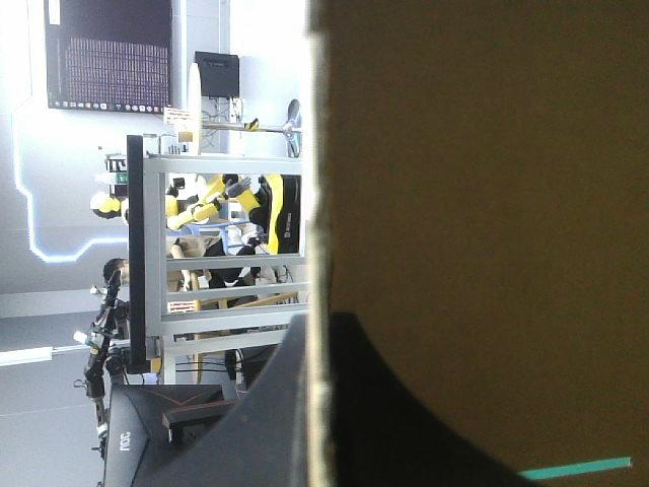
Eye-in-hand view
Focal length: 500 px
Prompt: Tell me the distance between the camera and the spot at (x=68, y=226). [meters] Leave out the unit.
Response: 5.21

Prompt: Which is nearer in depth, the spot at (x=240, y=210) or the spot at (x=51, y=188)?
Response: spot at (x=240, y=210)

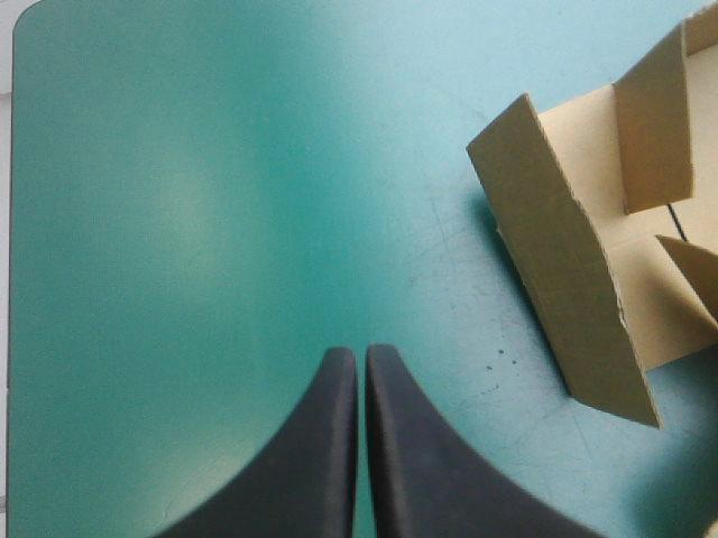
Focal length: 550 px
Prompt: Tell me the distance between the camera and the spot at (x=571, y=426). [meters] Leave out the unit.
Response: 0.36

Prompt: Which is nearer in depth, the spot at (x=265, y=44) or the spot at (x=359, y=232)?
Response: spot at (x=359, y=232)

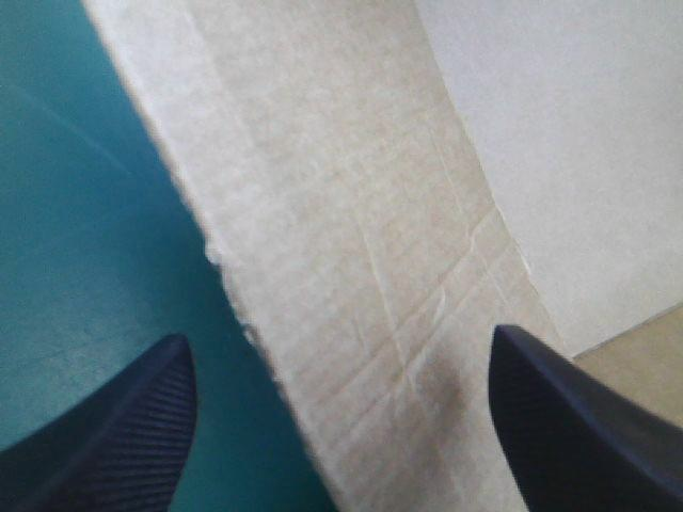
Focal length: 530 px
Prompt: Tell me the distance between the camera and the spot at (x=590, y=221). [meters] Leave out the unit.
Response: 0.21

